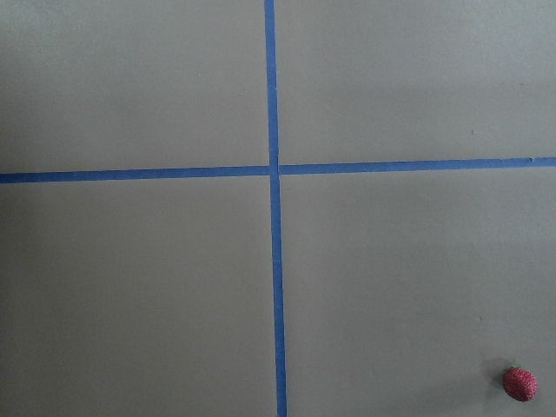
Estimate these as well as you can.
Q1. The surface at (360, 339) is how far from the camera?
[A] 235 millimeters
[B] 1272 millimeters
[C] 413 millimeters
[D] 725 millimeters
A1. C

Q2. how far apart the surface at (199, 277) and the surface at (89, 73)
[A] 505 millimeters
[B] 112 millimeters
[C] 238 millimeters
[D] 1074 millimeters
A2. C

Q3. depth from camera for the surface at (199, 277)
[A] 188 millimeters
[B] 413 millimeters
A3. B

